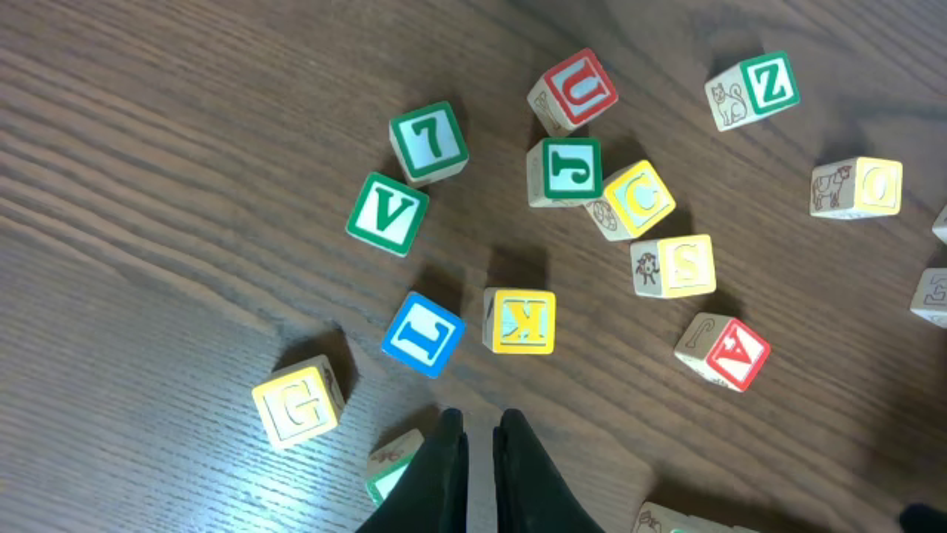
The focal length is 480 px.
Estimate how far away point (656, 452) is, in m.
0.273
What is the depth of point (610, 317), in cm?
26.8
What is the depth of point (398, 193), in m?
0.220
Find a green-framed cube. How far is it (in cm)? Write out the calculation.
Location: (429, 145)
Edge pixels: (396, 156), (460, 133)
Span in the image = √((460 − 396)² + (156 − 133)²) = 68 px
Actual span ≈ 3.2 cm
Depth = focal length × actual span ÷ span in the image = 480 × 3.2 ÷ 68 = 22.6 cm
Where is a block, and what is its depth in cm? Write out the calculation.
Location: (573, 94)
Edge pixels: (538, 116), (604, 72)
Span in the image = √((604 − 538)² + (116 − 72)²) = 79 px
Actual span ≈ 3.8 cm
Depth = focal length × actual span ÷ span in the image = 480 × 3.8 ÷ 79 = 23.1 cm
